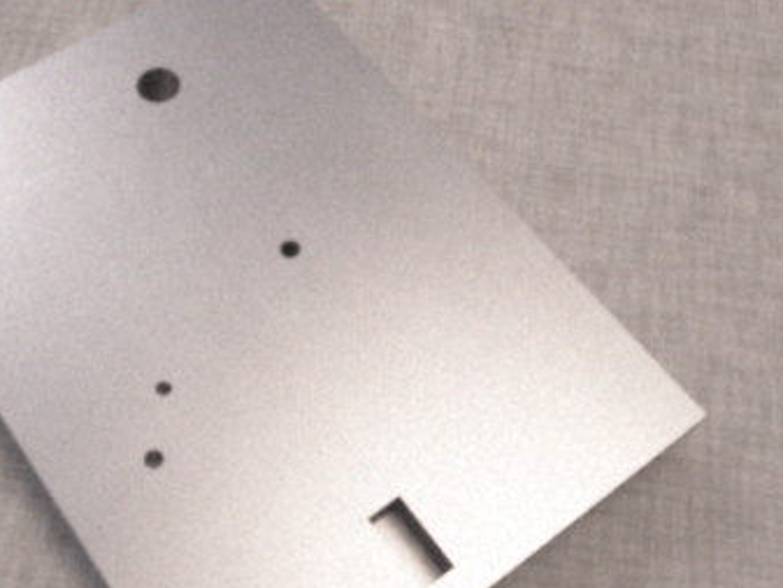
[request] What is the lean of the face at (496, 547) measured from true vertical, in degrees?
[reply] 90
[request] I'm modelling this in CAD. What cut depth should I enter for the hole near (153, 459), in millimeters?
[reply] 8
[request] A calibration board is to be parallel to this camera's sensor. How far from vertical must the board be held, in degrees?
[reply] 61
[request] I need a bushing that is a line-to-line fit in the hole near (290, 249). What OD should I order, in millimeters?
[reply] 6
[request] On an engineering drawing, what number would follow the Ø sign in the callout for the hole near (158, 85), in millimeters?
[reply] 13
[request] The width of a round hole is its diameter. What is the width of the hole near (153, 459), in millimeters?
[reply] 5
